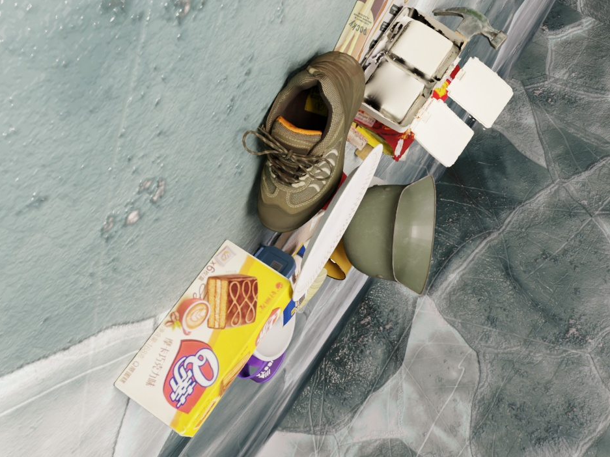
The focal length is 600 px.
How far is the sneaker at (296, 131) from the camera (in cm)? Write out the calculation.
Opposite edges: (327, 51), (276, 232)
Real size across the line of sight: about 21.6 cm
Size in the image = sqrt((327 - 276)^2 + (232 - 51)^2) = 188 px
Depth = focal length * real size / size in the image = 600 * 21.6 / 188 = 68.9 cm
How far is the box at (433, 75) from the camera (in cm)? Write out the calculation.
Opposite edges: (479, 12), (397, 134)
Real size across the line of sight: about 19.0 cm
Size in the image = sqrt((479 - 397)^2 + (134 - 12)^2) = 147 px
Depth = focal length * real size / size in the image = 600 * 19.0 / 147 = 77.6 cm
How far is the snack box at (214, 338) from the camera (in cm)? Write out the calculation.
Opposite edges: (263, 262), (150, 414)
Real size across the line of sight: about 24.4 cm
Size in the image = sqrt((263 - 150)^2 + (414 - 262)^2) = 189 px
Depth = focal length * real size / size in the image = 600 * 24.4 / 189 = 77.5 cm
